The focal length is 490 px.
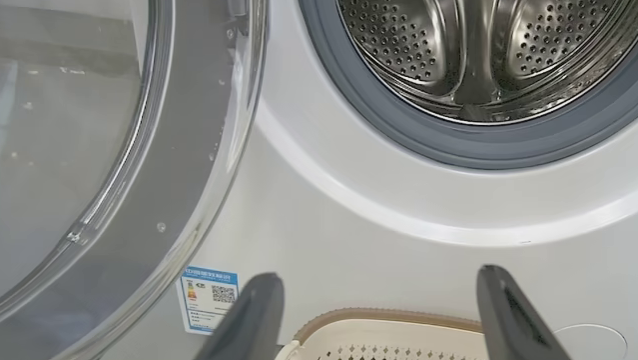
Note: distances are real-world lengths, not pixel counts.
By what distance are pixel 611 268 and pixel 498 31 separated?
0.351 meters

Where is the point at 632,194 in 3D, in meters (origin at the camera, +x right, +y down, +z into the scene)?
(0.282, 0.013, 0.410)

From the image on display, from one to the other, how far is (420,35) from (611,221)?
0.366 meters

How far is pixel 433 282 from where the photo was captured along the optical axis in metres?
0.495

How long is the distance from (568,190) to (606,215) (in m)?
0.042

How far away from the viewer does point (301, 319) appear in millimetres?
559

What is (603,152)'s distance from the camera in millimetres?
403

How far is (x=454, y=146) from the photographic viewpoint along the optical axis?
1.399ft

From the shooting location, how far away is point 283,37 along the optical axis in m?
0.397

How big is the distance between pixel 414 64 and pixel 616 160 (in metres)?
0.345

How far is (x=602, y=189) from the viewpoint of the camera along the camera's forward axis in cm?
41.7

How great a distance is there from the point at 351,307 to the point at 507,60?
39.9 cm

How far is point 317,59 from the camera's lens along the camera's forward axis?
40.3cm

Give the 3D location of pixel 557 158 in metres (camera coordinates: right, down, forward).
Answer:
(0.211, -0.019, 0.415)

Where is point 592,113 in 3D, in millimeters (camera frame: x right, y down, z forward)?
(227, -56, 386)

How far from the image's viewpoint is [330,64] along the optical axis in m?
0.400

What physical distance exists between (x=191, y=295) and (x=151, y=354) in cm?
10.3

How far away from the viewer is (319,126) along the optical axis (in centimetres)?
43.4
